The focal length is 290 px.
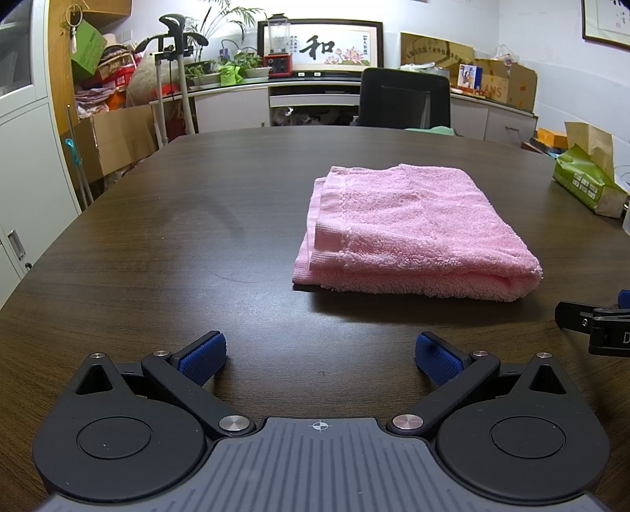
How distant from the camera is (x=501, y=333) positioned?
15.8 cm

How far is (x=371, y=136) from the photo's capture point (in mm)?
515

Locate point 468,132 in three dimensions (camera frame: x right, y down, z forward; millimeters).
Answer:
(866, -792, 1455)

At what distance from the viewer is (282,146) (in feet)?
1.484

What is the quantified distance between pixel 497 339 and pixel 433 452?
0.133 meters

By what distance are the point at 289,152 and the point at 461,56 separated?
6.916 ft

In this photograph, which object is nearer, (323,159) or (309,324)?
(309,324)

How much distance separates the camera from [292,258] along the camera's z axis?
0.216 meters

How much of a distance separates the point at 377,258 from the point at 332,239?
30 millimetres

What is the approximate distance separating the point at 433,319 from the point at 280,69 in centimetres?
182.3

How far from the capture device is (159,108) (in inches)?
44.98

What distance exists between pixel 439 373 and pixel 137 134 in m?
1.794

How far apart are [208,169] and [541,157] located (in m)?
0.748

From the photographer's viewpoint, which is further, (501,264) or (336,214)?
(336,214)

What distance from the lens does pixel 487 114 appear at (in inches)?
54.08

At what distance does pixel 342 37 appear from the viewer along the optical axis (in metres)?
1.562

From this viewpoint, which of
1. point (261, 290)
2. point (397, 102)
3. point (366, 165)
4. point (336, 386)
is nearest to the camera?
point (336, 386)

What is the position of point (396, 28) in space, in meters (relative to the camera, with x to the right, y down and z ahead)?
(0.521, -1.679, 1.516)

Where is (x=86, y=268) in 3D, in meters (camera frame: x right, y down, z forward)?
(-0.216, 0.001, 0.206)

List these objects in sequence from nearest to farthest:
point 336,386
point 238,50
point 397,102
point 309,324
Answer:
point 336,386
point 309,324
point 397,102
point 238,50

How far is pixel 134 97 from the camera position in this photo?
4.403 feet

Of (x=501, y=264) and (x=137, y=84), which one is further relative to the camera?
(x=137, y=84)

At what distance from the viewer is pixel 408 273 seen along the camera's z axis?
0.174m
